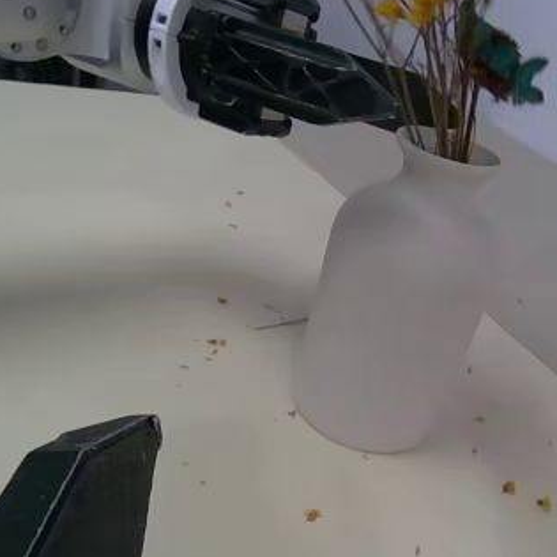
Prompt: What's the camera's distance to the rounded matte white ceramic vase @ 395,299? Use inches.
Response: approx. 11 in

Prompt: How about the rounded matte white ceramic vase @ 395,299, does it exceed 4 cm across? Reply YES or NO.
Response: YES

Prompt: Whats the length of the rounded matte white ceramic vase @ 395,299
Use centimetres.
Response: approx. 14 cm

